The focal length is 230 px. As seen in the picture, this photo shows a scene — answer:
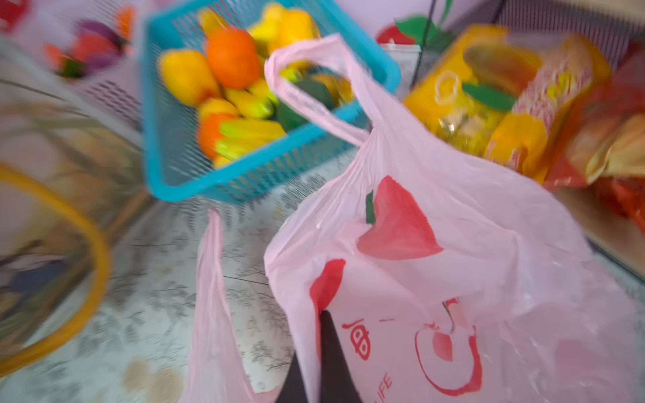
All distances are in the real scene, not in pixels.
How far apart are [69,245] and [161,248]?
85 mm

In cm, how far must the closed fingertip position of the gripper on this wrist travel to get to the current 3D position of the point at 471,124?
22.9

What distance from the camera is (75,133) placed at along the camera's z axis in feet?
0.689

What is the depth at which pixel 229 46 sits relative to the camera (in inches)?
11.90

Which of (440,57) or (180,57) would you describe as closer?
(440,57)

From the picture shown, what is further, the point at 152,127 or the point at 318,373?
the point at 152,127

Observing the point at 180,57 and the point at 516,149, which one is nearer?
the point at 516,149

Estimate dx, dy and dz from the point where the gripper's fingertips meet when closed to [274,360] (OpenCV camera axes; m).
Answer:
(-0.043, 0.103, 0.130)

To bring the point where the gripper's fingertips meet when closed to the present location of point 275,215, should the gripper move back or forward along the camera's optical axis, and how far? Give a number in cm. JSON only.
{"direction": "forward", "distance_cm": 19.9}

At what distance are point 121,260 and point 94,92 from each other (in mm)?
214

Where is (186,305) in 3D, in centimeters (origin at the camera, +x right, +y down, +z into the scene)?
(-15.3, 11.8, 26.1)

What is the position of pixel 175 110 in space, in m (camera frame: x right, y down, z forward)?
(-0.189, -0.105, 0.297)

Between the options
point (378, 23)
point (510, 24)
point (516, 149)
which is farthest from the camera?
point (378, 23)

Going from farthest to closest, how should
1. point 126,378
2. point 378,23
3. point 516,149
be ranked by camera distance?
point 378,23, point 126,378, point 516,149

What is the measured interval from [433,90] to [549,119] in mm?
101

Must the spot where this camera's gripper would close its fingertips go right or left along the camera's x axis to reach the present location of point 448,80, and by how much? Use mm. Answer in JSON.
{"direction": "right", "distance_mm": 140}

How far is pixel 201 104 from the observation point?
0.323m

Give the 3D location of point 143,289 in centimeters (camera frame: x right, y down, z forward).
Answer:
(-21.6, 10.7, 27.8)

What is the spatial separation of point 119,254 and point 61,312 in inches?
3.28

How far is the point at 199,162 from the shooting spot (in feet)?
0.929

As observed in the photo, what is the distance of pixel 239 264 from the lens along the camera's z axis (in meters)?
0.273

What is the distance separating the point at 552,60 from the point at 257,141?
293mm

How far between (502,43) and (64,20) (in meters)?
0.771

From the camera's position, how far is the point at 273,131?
272mm

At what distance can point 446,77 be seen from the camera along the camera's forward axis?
24.4 cm

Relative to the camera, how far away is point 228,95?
0.347 metres

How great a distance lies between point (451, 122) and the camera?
9.07 inches
